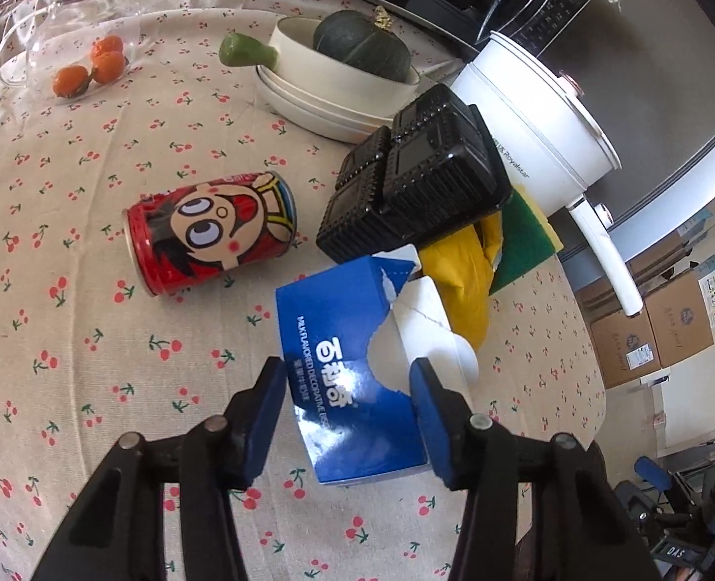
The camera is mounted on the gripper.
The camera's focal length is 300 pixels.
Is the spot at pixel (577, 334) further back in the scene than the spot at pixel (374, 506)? yep
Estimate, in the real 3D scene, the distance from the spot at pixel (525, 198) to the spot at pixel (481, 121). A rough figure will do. I get 7 cm.
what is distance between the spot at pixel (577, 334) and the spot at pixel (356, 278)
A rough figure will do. roughly 37 cm
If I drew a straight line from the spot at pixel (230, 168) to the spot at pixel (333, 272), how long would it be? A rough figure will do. Straight line: 13 cm.
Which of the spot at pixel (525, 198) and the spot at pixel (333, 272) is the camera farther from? The spot at pixel (525, 198) sits farther back.
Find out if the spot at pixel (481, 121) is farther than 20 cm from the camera nope
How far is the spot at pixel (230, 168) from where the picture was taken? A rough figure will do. Looks like 19 cm.
